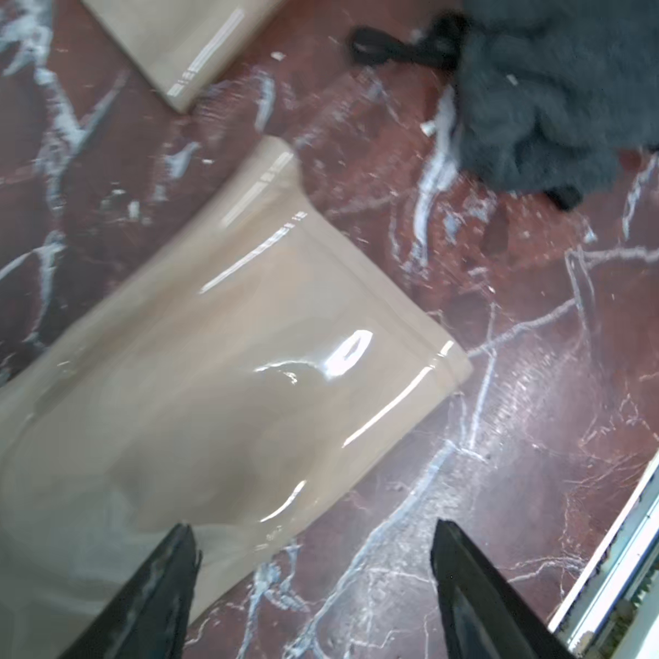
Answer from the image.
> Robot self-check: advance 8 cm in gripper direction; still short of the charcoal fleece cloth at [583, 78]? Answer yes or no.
Yes.
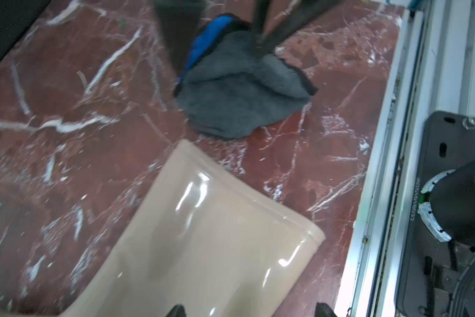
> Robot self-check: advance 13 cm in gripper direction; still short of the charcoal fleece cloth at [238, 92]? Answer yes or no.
Yes.
